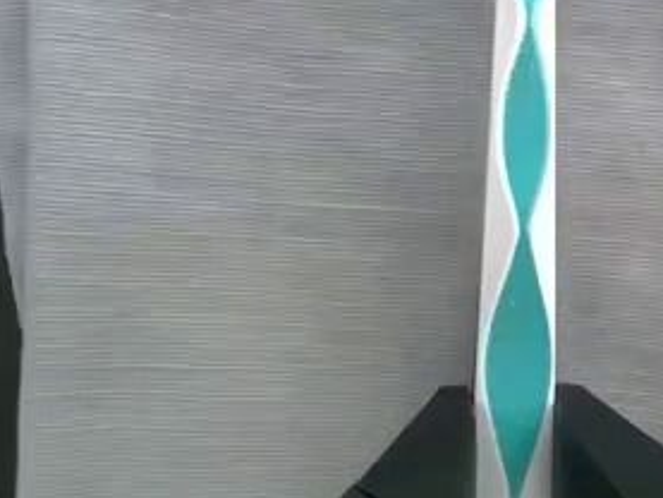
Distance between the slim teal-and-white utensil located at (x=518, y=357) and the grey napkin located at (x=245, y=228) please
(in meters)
roughly 0.042 m
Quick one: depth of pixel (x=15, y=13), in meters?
It's 0.118 m away.
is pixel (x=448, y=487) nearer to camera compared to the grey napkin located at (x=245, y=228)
Yes.
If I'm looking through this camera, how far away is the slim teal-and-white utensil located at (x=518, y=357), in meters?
Roughly 0.101 m.
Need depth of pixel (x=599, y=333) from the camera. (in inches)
Maybe 4.1 in.
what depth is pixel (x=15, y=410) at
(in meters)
Maybe 0.127 m.
